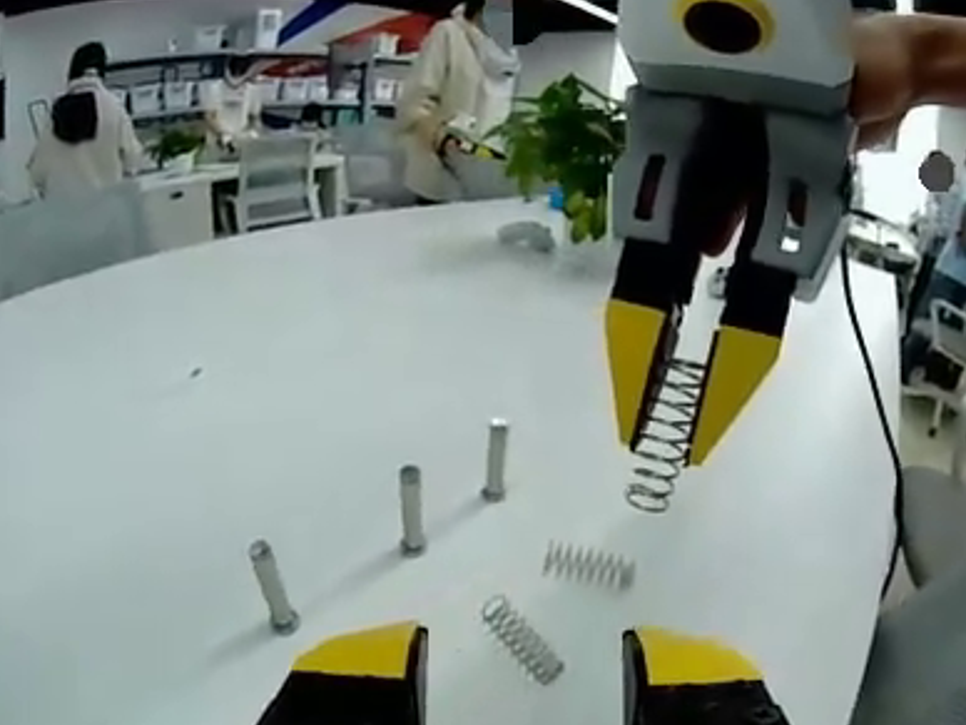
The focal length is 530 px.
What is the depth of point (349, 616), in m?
0.248
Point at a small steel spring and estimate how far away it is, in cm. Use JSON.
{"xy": [593, 566], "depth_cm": 30.3}
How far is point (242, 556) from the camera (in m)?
0.269
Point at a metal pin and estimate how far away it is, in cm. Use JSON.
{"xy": [262, 559], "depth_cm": 20.5}
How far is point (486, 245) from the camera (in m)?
0.998
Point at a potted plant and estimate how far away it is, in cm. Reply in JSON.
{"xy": [561, 135], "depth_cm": 76.2}
